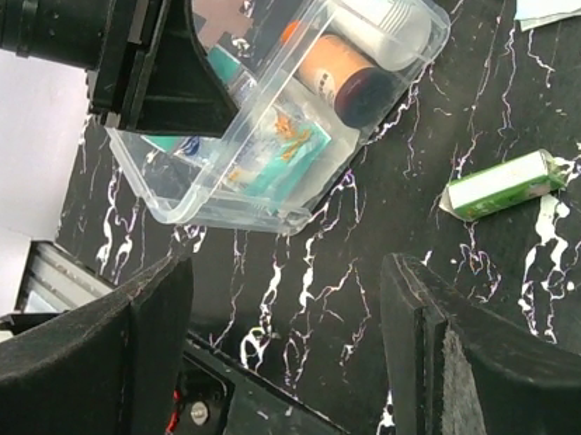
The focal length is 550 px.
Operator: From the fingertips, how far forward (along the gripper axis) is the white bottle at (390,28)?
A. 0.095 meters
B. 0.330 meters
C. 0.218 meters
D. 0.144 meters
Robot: C
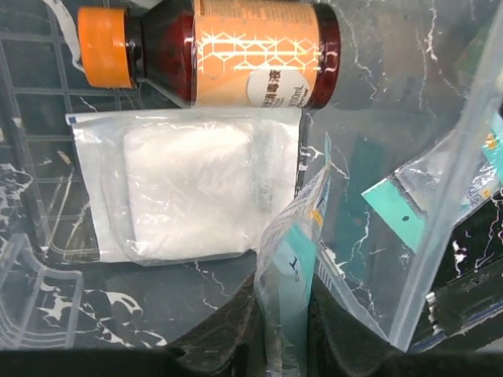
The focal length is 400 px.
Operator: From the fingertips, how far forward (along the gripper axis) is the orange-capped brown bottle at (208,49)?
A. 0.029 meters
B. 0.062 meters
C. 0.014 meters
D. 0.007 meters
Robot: B
